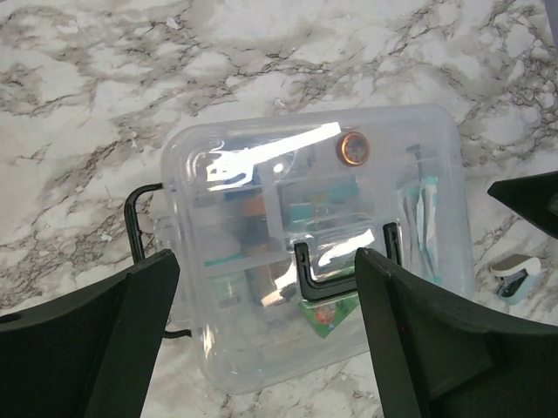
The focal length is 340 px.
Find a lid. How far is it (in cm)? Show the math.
Location: (288, 174)
Endpoints: (296, 115), (325, 364)
Apparent size = sqrt((325 - 296)^2 + (364 - 115)^2) = 251 px
True size: about 16.8 cm
Distance = focal length * true size / apparent size = 340 * 16.8 / 251 = 22.8 cm
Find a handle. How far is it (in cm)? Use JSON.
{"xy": [330, 290], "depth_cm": 22.4}
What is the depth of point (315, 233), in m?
0.222
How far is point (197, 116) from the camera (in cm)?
32.3
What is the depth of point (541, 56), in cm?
48.1
